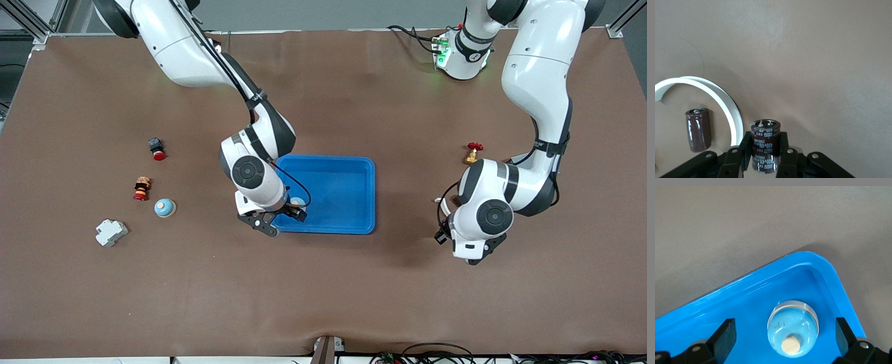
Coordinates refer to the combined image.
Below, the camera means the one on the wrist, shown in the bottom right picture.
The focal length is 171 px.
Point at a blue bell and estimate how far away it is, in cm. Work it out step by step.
Position in the image: (792, 327)
Edges: (781, 354), (803, 303)
Span in the image = sqrt((803 - 781)**2 + (354 - 303)**2) = 56 px
Physical span ~ 6.3 cm
Distance = focal length * physical span / span in the image = 171 * 6.3 / 56 = 19.2 cm
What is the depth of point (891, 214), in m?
0.192
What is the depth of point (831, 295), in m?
0.181
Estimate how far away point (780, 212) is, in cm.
20.0
